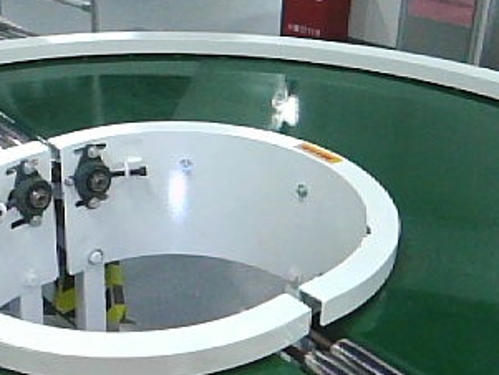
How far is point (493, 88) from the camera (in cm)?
153.8
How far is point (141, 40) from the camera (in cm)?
177.5
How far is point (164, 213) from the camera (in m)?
1.359
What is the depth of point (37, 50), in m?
1.723
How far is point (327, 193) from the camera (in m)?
1.179
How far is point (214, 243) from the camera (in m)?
1.374
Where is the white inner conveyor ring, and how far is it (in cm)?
(105, 251), 136.1 cm
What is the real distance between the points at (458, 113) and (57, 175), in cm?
80.1
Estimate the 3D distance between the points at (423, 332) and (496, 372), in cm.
8.8
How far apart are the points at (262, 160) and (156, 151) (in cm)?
17.1
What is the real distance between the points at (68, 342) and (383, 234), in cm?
41.6
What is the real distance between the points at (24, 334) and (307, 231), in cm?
56.8
